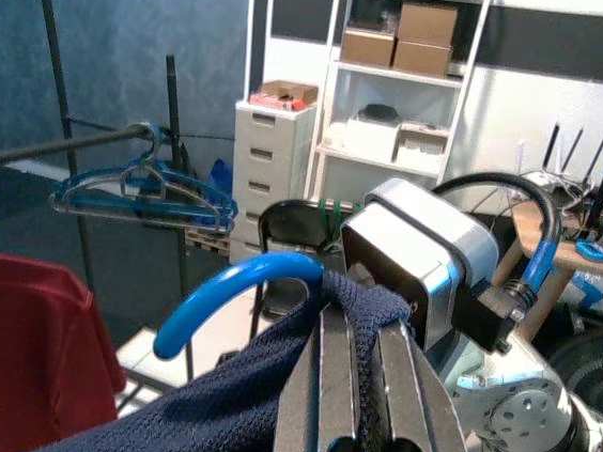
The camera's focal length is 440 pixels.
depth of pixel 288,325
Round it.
About 10 cm.

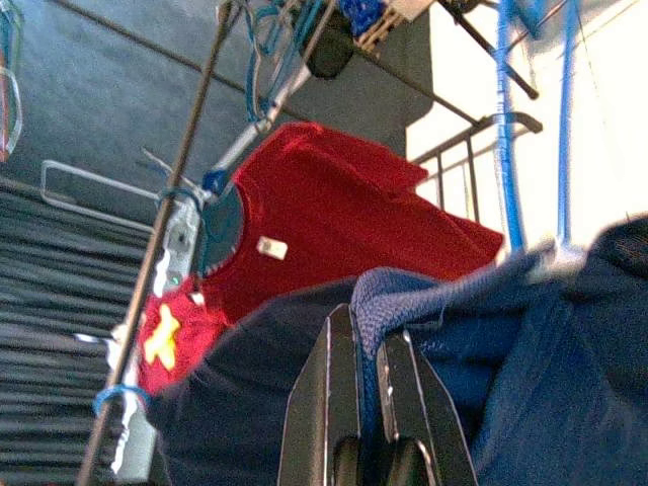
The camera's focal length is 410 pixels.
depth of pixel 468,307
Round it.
About 9 cm.

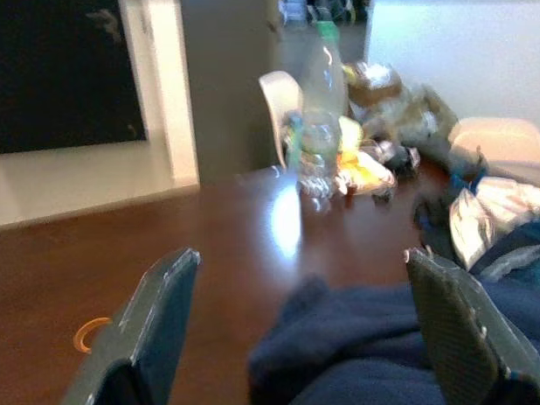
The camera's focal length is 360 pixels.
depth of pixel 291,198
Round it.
About 66 cm.

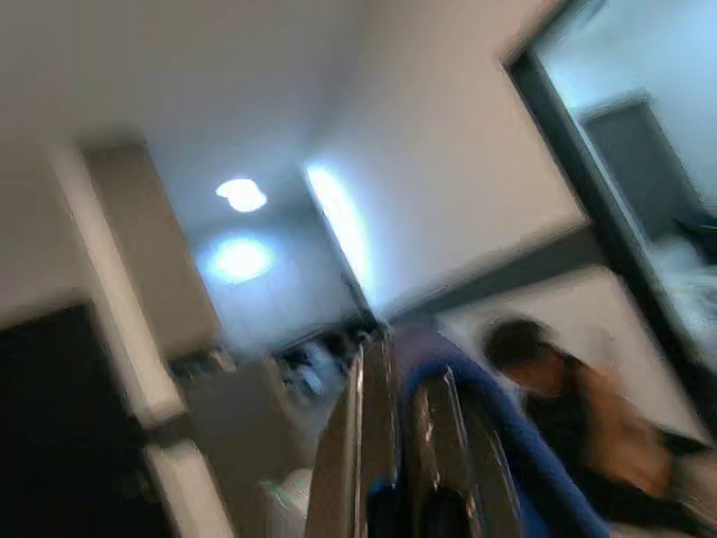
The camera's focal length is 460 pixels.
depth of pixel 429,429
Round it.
About 7 cm.

